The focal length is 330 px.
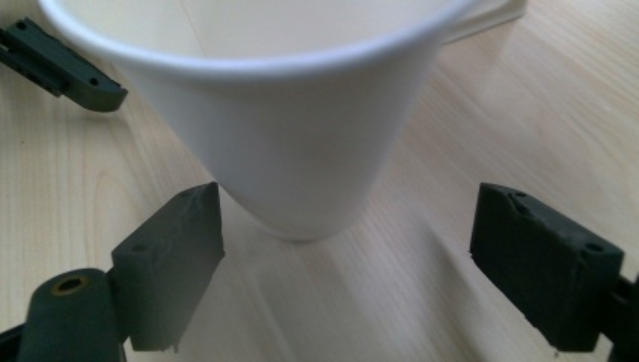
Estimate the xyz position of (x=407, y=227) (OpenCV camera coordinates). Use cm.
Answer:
(3.4, 1.7, 12.4)

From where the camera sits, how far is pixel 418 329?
4.21 inches

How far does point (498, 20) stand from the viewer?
0.578 feet

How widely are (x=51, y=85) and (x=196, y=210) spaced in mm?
103

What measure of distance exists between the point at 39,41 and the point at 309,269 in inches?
5.17

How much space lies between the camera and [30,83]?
168mm

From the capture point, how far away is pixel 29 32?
12.0 centimetres

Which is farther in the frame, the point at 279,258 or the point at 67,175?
the point at 67,175

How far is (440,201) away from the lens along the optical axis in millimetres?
129

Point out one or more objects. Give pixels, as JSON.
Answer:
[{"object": "paper cup", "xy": [302, 128]}]

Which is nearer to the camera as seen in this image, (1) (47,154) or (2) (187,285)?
(2) (187,285)

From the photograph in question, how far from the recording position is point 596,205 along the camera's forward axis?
0.125m

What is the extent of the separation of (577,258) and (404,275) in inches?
2.35

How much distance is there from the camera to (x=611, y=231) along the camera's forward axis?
0.120m

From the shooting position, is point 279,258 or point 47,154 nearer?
point 279,258

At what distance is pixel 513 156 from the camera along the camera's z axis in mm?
138

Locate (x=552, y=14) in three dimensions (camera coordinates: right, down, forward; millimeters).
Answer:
(131, -94, 182)

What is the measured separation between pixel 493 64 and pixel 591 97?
0.046 meters
